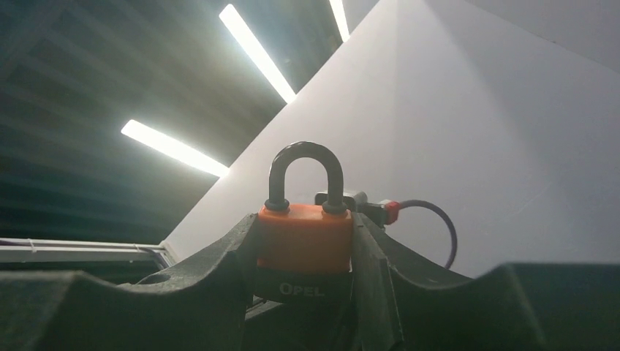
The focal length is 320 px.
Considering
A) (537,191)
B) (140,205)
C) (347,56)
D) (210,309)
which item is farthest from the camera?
(140,205)

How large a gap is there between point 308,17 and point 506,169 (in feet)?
8.323

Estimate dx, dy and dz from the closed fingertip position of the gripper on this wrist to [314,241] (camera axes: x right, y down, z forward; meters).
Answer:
(0.004, 0.007, -0.017)

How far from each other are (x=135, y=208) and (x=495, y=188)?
2.899 meters

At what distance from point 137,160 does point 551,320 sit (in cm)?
285.2

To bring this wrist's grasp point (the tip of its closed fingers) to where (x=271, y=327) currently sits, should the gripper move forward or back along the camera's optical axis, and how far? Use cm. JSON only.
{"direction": "forward", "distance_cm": 2.6}

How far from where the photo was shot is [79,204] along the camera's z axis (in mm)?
2384

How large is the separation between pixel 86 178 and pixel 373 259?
108.42 inches

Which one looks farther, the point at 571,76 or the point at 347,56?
the point at 347,56

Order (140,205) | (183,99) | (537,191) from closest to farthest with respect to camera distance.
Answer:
(537,191) → (183,99) → (140,205)

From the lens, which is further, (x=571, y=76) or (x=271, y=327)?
(x=571, y=76)

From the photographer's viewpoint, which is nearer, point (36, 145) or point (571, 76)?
point (571, 76)

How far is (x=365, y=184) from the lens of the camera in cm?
77.1

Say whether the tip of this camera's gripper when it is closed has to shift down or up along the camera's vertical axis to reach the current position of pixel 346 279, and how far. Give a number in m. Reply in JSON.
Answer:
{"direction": "down", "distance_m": 0.025}

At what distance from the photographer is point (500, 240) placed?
0.660m

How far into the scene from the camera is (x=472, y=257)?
0.669 metres

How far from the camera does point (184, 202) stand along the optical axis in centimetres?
324.7

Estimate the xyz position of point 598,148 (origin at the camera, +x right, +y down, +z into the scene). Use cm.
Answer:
(59.2, -6.2, 64.4)

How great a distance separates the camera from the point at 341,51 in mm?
876

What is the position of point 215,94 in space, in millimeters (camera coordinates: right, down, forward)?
(-798, -705, 2652)

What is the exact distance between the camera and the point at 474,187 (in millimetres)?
698

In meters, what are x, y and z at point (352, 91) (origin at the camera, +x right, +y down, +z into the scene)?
(0.110, -0.230, 0.837)

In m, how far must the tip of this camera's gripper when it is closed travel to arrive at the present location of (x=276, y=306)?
0.061

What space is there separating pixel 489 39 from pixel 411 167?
366 millimetres

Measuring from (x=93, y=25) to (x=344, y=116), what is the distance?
1.706 meters

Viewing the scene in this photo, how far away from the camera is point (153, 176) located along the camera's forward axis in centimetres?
273.3

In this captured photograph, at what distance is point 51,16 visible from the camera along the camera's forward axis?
1446 mm
